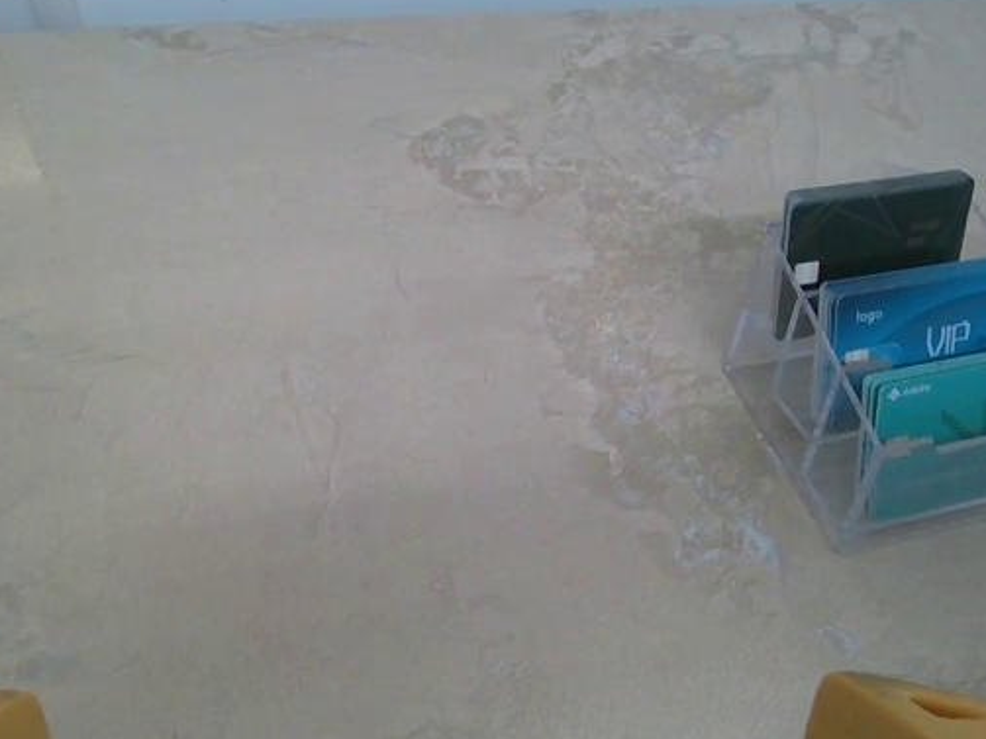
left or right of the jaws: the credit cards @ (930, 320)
Going by the photo, right.
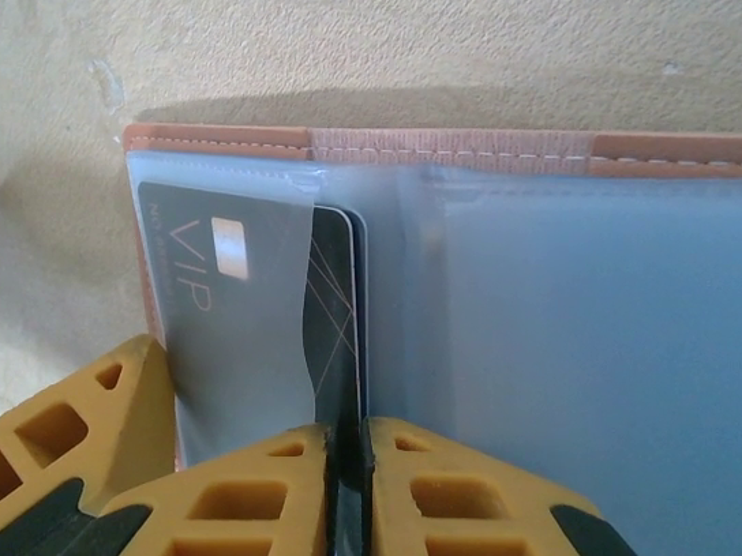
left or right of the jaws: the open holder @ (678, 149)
Going by the photo, right.
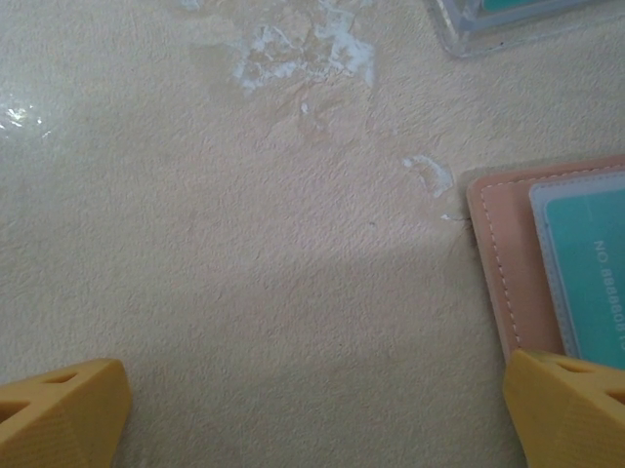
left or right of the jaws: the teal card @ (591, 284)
Going by the photo, right.
